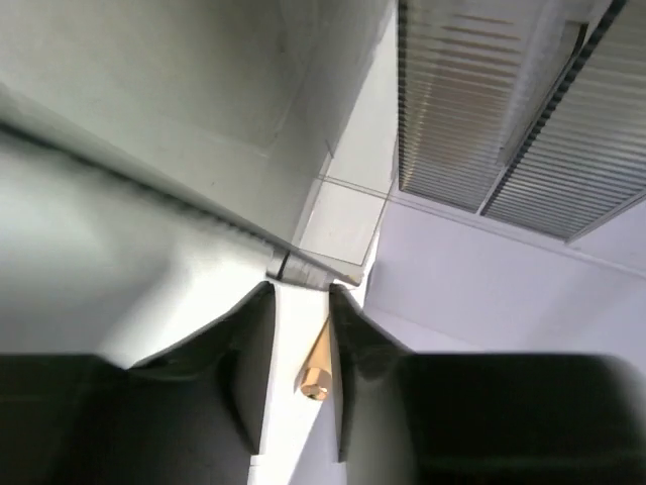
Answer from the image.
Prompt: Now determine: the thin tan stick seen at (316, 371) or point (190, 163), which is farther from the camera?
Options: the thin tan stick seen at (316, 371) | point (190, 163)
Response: the thin tan stick seen at (316, 371)

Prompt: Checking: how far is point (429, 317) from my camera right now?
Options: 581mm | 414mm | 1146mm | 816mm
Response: 816mm

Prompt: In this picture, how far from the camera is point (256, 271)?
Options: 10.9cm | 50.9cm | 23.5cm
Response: 23.5cm

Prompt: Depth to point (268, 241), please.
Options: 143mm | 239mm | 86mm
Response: 239mm

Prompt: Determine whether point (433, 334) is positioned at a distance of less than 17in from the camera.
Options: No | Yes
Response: No

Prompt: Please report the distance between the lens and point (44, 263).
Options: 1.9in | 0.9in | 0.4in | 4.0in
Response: 4.0in

